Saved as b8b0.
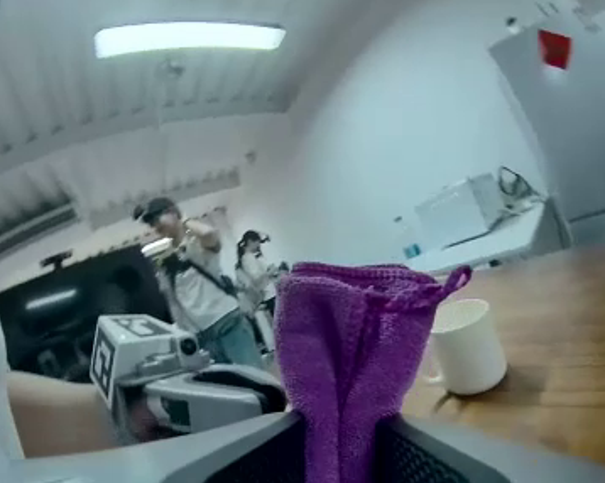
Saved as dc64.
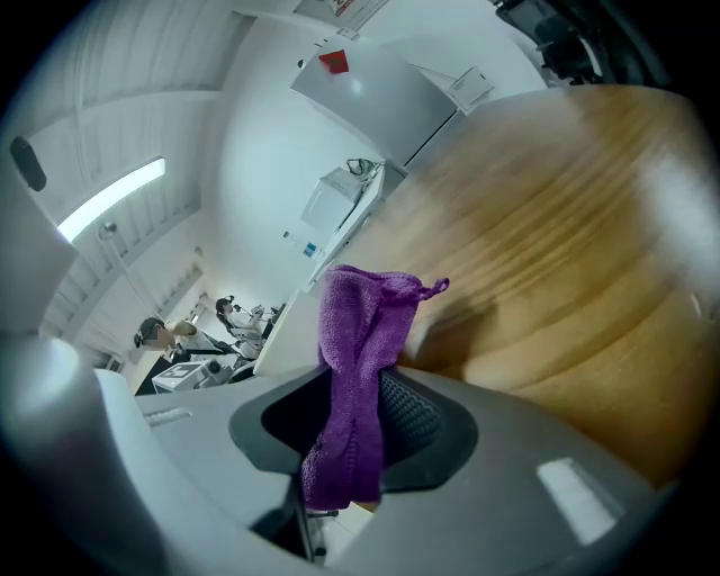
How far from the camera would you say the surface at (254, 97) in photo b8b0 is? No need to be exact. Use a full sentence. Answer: Relative to the camera, the surface at (254, 97) in photo b8b0 sits at a depth of 292cm.
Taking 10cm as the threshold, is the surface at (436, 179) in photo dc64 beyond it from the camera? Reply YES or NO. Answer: YES.
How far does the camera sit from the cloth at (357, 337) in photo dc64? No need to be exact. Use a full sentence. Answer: The range from the camera to the cloth at (357, 337) in photo dc64 is 10cm.
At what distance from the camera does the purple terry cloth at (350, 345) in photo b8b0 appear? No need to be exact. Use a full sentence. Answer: The scene depth at the purple terry cloth at (350, 345) in photo b8b0 is 9cm.
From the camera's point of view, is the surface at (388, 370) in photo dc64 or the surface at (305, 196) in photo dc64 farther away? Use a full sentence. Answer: When the surface at (305, 196) in photo dc64 and the surface at (388, 370) in photo dc64 are compared by camera distance, the farther is the surface at (305, 196) in photo dc64.
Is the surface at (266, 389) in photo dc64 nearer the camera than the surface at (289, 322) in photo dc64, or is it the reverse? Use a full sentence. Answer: Between the surface at (266, 389) in photo dc64 and the surface at (289, 322) in photo dc64, the lens is nearest to the surface at (266, 389) in photo dc64.
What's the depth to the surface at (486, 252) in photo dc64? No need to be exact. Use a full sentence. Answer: The depth of the surface at (486, 252) in photo dc64 is 11cm.
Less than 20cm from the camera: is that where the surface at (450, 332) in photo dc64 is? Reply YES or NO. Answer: YES.
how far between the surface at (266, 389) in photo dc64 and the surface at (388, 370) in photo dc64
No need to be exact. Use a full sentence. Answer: In the real scene, the surface at (266, 389) in photo dc64 and the surface at (388, 370) in photo dc64 are separated by 6cm, point to point.
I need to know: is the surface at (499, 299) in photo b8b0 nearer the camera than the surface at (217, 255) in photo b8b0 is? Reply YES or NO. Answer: YES.
